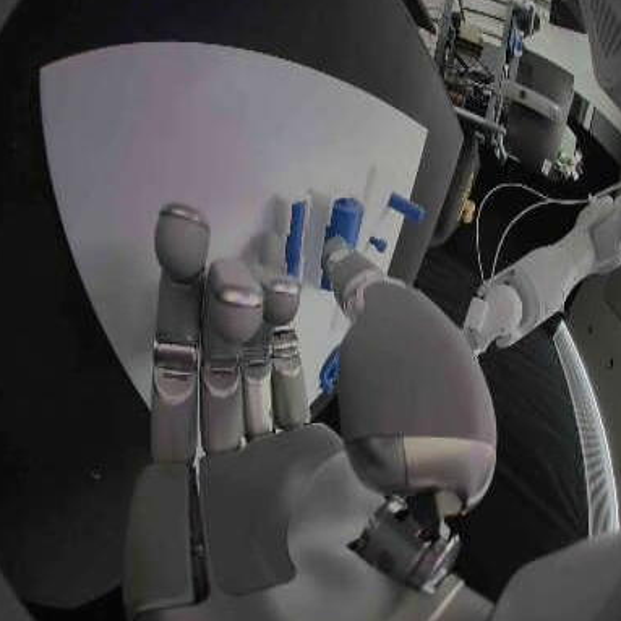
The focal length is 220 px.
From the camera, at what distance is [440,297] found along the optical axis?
1796mm

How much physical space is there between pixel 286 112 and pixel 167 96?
6.8 centimetres

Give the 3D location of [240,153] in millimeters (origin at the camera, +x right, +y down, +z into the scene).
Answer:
(-38, -68, 102)

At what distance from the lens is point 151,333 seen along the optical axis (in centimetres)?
10.8

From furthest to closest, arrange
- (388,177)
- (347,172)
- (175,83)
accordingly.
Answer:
(388,177) > (347,172) > (175,83)

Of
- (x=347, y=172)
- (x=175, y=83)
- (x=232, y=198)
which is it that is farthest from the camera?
(x=347, y=172)

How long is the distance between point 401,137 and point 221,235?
22.9 centimetres

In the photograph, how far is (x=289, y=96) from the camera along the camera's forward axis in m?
0.10

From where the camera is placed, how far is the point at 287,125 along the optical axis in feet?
0.37

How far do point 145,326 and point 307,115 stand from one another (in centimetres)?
14.3

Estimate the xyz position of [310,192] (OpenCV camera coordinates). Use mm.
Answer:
(0, -71, 153)

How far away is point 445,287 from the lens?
1.94 m

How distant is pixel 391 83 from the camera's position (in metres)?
0.16

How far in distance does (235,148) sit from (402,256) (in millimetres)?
433

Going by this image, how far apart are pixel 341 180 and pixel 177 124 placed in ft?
0.44

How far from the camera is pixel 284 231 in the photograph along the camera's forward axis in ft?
0.50

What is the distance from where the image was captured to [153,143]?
0.223 ft

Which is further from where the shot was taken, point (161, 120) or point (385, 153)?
point (385, 153)

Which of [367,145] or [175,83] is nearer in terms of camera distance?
[175,83]

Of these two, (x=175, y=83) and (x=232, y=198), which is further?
(x=232, y=198)

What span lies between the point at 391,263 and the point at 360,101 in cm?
29.8

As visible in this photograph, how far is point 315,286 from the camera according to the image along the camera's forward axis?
0.706 ft

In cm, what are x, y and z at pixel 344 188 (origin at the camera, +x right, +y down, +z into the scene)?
(3.1, -8.6, 18.0)
